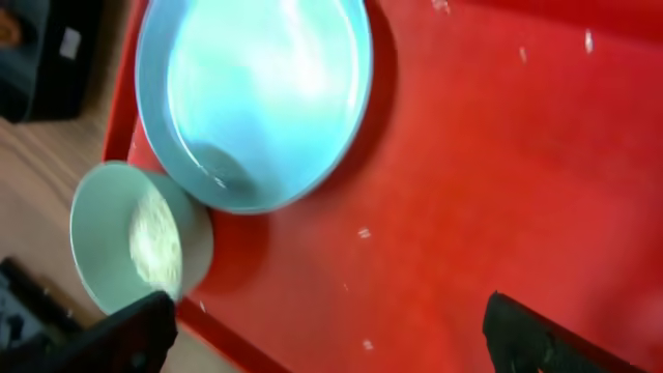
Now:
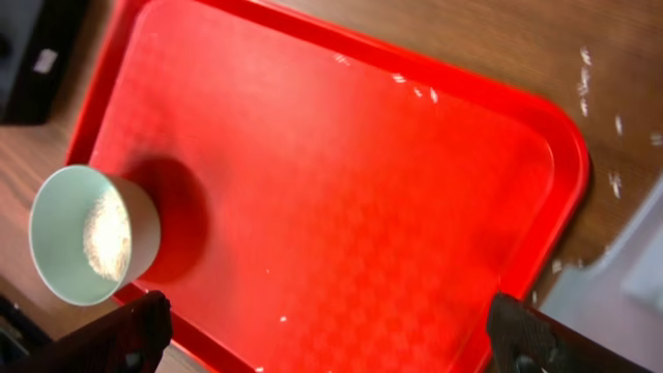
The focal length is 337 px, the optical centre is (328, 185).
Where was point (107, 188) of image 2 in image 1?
[150, 189]
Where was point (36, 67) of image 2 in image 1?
[61, 52]
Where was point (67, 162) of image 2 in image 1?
[104, 158]
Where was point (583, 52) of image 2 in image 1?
out of view
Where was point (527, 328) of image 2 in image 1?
on the gripper
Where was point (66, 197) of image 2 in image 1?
[106, 200]
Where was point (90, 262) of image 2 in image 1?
[139, 270]
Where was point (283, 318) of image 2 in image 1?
[365, 341]
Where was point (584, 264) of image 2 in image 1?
out of view
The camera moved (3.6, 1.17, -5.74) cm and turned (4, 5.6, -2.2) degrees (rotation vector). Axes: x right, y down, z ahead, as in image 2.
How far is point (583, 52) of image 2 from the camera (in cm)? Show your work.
In image 1: out of view, so can't triangulate
Depth ≈ 22.0 cm
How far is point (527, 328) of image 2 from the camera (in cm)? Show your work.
In image 1: it moves with the camera, so can't triangulate
Depth ≈ 7.7 cm
